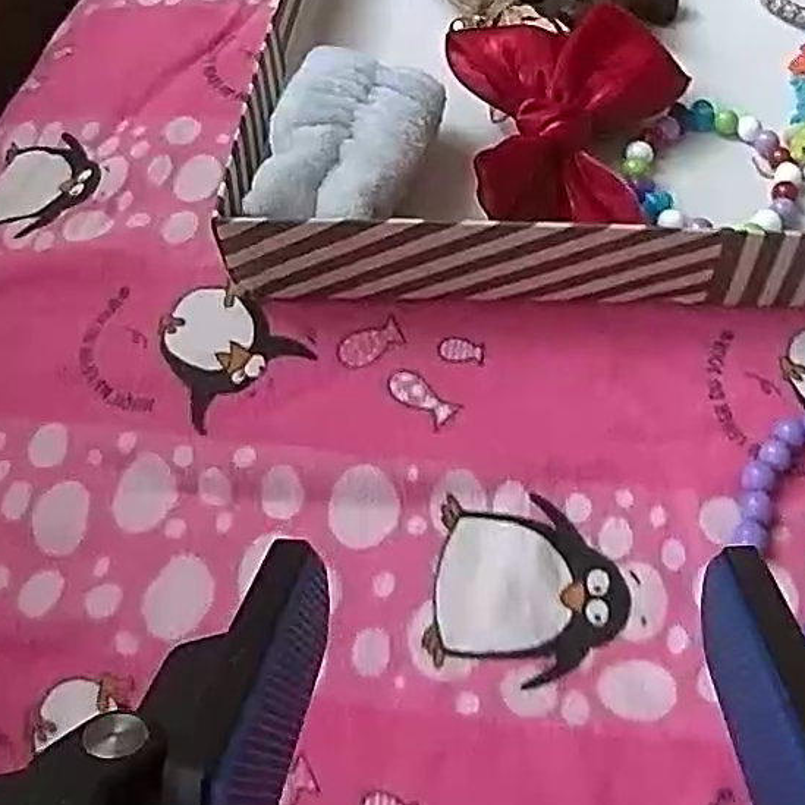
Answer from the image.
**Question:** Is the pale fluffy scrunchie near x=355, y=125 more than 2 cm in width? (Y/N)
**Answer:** Y

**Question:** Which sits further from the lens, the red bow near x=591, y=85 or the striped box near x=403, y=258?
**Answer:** the red bow

